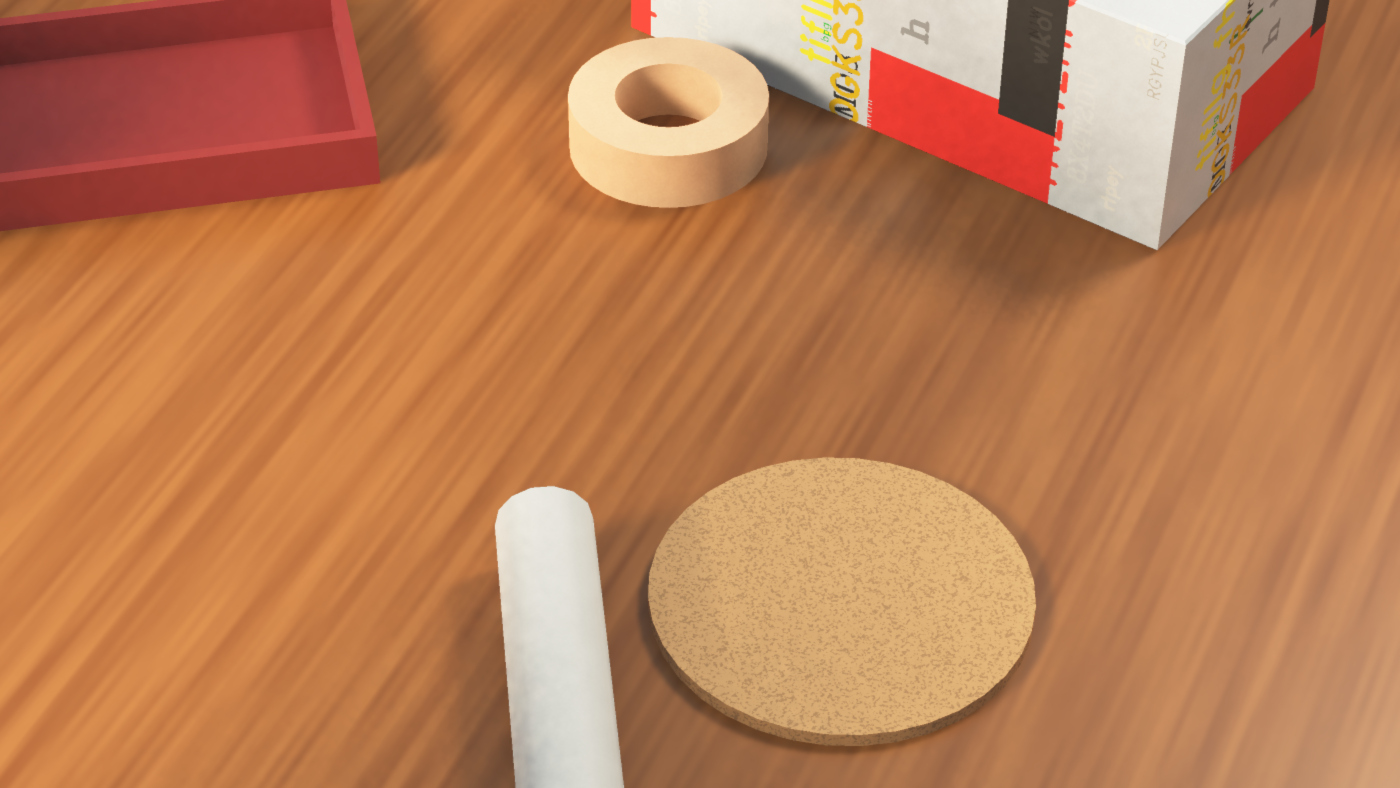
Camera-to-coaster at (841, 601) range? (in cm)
75.2 cm.

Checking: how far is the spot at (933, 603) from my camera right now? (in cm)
75.1 cm.

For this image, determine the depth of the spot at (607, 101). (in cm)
88.4 cm.

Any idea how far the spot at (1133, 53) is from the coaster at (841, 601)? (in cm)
18.5 cm.

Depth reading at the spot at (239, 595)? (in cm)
75.8 cm.

